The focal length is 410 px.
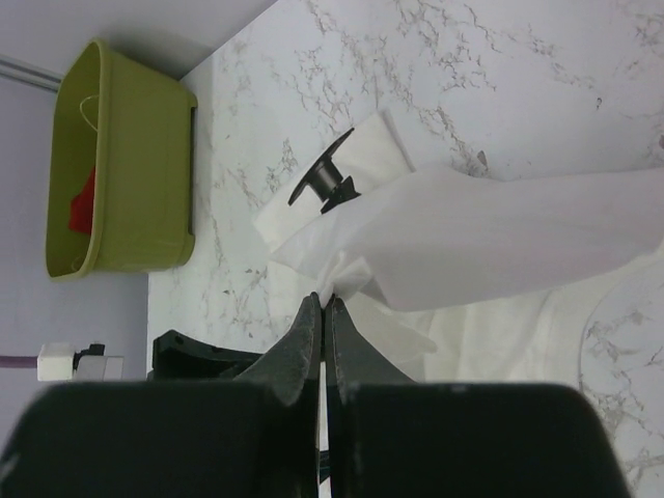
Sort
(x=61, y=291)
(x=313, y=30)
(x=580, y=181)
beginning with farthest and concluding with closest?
(x=61, y=291) > (x=313, y=30) > (x=580, y=181)

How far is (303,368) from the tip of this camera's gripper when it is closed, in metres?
0.066

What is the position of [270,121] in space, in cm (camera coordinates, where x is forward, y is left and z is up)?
(58.0, 8.6, 18.3)

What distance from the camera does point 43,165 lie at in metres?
0.760

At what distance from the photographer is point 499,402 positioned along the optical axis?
0.033 meters

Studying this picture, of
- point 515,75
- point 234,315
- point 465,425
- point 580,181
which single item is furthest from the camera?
point 234,315

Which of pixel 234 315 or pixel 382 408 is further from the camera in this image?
pixel 234 315

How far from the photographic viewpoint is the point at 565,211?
11.75 inches

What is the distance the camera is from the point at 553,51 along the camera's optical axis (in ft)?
1.074

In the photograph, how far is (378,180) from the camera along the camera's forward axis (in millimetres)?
439

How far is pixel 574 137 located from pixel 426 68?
16.4 cm

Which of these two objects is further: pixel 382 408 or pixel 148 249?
pixel 148 249

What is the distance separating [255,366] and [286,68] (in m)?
0.556

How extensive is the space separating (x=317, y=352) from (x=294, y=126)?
48.8cm

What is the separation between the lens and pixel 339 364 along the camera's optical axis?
0.281 feet

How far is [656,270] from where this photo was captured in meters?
0.272

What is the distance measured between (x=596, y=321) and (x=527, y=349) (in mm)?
55

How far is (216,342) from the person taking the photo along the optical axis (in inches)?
24.95

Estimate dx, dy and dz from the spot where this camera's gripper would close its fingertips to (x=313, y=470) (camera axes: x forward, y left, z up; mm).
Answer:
(-83, 1, -15)

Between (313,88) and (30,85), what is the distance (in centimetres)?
60.3

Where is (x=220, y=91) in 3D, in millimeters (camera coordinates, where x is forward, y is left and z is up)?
(682, 185, 267)

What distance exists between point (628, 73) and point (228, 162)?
1.706ft

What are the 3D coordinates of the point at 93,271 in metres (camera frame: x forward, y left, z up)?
(0.599, 0.352, -0.032)

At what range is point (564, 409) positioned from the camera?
0.107ft

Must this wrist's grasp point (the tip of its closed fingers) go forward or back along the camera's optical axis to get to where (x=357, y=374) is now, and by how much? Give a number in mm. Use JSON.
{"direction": "back", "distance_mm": 69}

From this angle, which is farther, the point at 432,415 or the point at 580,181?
the point at 580,181

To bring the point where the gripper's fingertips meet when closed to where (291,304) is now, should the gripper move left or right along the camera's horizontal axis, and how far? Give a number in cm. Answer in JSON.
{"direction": "left", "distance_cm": 4.8}
